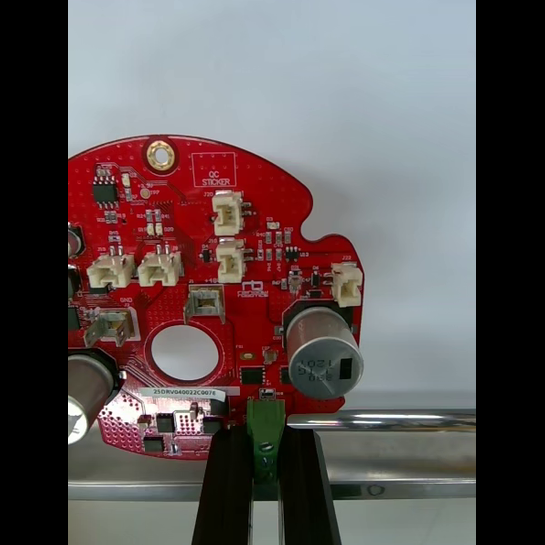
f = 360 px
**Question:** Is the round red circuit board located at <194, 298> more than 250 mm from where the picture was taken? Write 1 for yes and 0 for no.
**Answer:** 0

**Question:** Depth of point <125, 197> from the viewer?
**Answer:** 91 mm.

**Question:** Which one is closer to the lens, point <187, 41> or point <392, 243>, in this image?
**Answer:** Point <187, 41>.

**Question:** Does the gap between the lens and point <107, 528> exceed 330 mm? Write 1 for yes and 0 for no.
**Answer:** 0

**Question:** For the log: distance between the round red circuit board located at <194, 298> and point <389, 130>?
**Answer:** 81 mm.

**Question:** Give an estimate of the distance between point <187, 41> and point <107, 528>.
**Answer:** 235 mm.

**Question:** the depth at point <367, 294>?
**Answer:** 143 mm.

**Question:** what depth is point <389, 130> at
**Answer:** 116 mm.

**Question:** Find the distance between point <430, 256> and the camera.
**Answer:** 138 mm.

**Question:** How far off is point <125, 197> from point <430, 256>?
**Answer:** 110 mm.

